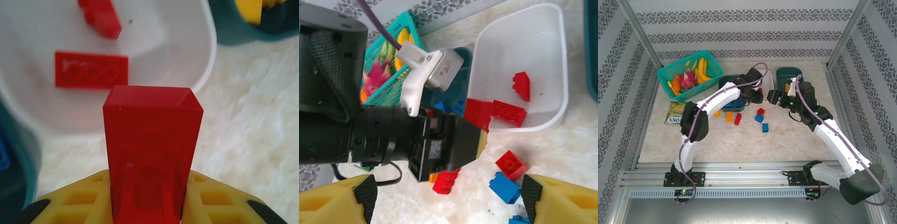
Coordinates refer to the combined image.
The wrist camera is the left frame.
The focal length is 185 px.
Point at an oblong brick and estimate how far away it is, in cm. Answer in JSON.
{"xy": [91, 70], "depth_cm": 16.6}
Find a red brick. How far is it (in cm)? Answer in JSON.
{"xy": [152, 149], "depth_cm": 6.3}
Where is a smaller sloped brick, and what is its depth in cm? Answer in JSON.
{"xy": [100, 18], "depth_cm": 15.8}
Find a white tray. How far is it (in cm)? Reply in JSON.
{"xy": [205, 60], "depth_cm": 15.5}
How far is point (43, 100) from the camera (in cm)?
17.0
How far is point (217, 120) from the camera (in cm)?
23.6
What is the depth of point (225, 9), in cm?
16.3
